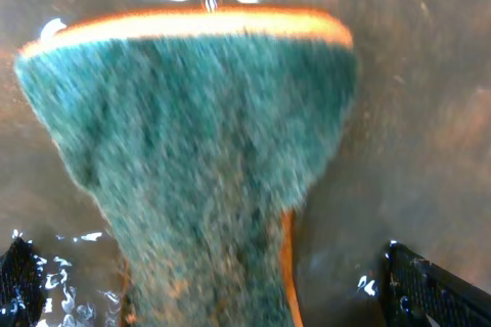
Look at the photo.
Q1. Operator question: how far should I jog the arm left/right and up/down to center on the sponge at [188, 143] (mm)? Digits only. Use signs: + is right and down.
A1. (-4, -42)

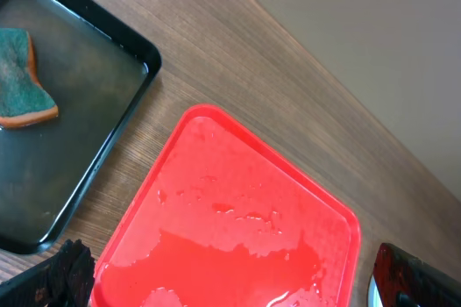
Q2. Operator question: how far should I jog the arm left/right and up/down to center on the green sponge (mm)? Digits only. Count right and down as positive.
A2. (-216, -22)

